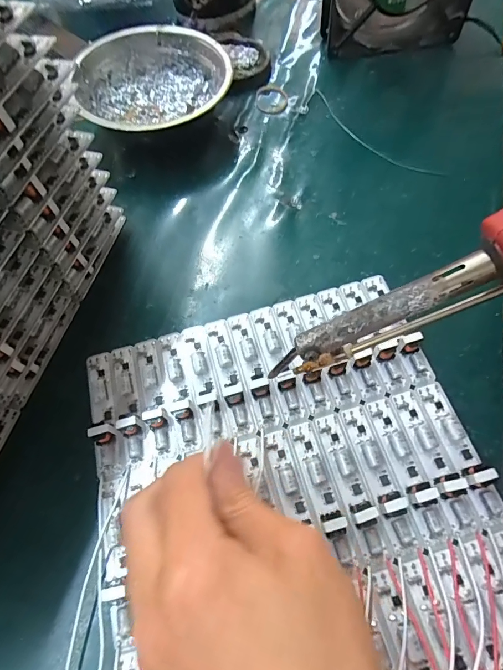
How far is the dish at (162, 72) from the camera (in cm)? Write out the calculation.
Endpoints: (74, 93), (233, 70)
Actual size ≈ 13.3 cm
Size in pixels = √((233 - 74)² + (93 - 70)²) = 161 px
Focal length ≈ 380 px
Depth = focal length × actual size / size in pixels = 380 × 13.3 / 161 = 31.4 cm
